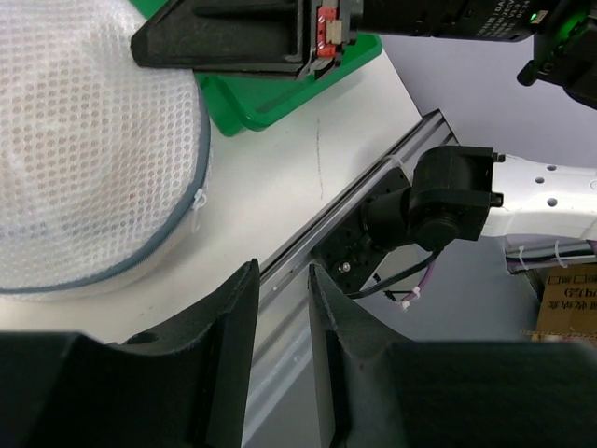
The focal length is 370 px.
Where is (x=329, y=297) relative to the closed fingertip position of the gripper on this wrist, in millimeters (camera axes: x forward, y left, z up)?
(-46, -15, -2)

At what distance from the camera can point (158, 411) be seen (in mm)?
54

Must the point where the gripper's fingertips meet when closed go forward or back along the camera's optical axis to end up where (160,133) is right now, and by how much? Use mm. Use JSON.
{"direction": "forward", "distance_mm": 21}

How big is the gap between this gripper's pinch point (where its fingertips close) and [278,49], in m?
0.100

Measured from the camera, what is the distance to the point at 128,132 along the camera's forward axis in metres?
0.167

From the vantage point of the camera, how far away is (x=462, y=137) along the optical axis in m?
0.620

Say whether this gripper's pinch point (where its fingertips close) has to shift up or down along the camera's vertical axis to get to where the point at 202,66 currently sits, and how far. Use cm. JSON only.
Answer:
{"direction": "up", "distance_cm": 9.2}

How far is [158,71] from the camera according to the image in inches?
6.59

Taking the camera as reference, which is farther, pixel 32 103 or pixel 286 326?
pixel 286 326

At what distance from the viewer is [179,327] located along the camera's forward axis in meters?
0.083

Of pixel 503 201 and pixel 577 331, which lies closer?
pixel 503 201

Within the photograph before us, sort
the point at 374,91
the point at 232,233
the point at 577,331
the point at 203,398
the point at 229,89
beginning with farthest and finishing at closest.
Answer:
the point at 577,331 > the point at 374,91 > the point at 232,233 > the point at 229,89 > the point at 203,398

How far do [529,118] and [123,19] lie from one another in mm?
574

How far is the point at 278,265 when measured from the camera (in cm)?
35.8

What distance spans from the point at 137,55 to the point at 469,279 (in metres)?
0.543

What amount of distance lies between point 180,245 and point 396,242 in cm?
22.7

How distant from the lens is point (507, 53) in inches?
20.03

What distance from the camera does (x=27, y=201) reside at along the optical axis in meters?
0.167

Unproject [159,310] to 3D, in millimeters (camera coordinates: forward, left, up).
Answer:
(284, 107, -65)

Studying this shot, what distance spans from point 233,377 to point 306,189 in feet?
1.044

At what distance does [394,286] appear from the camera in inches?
17.66

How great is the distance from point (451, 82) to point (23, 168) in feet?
1.937

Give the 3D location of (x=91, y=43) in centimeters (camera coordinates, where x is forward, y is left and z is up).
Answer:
(15.9, 9.0, 8.0)

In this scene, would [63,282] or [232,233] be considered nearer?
[63,282]

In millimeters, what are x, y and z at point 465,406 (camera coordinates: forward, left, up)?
(30, -14, -15)

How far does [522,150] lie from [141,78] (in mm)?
594

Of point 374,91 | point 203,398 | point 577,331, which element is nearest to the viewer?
point 203,398
